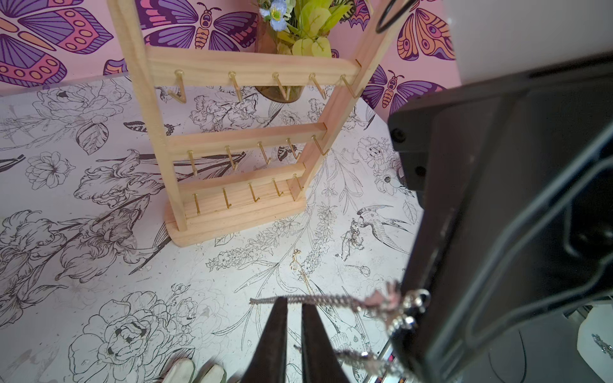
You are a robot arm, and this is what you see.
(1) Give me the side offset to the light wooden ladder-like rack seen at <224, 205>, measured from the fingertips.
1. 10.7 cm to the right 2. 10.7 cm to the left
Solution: 2
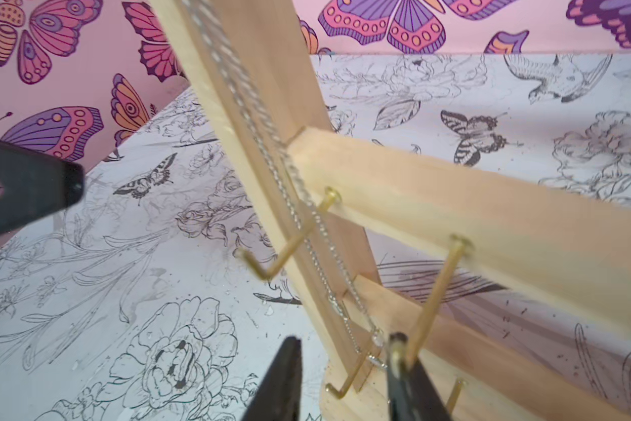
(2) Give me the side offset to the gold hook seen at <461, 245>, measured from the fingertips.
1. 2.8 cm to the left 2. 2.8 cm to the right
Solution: 2
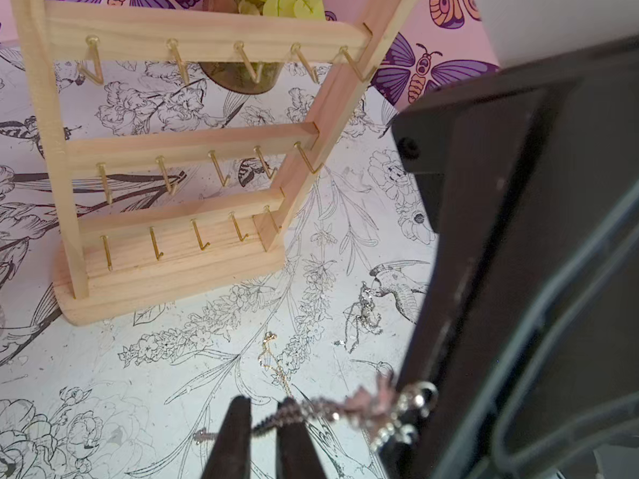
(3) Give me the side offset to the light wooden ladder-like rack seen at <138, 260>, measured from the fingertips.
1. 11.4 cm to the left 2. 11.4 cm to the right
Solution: 1
